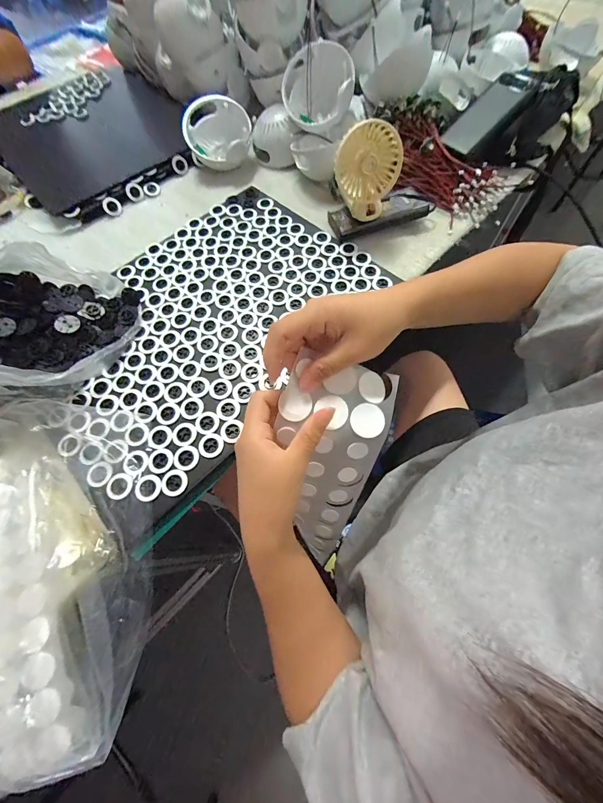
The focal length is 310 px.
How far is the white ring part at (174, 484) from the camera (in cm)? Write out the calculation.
Endpoints: (174, 469), (174, 497)
Real span ≈ 3.1 cm
Span in the image = 497 − 469 = 28 px
Distance from the camera = focal length × real span ÷ span in the image = 310 × 3.1 ÷ 28 = 34.3 cm
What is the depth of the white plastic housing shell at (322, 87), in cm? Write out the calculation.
Endpoints: (319, 39), (319, 135)
Real span ≈ 15.7 cm
Span in the image = 135 − 39 = 96 px
Distance from the camera = focal length × real span ÷ span in the image = 310 × 15.7 ÷ 96 = 50.7 cm
